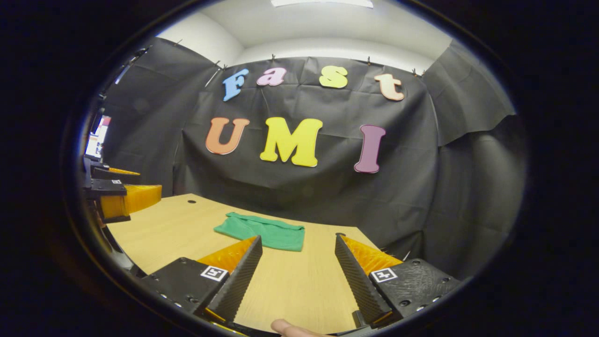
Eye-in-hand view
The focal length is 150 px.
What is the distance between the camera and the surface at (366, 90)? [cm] 81.4 cm
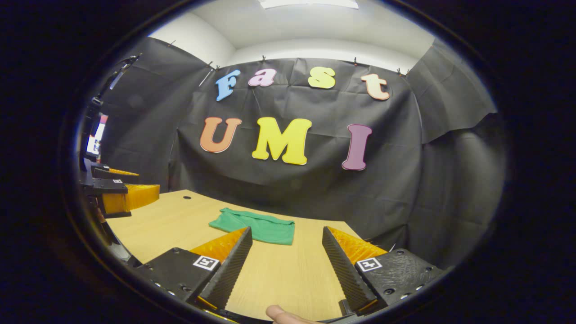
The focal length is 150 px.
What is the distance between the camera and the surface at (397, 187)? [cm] 68.4 cm
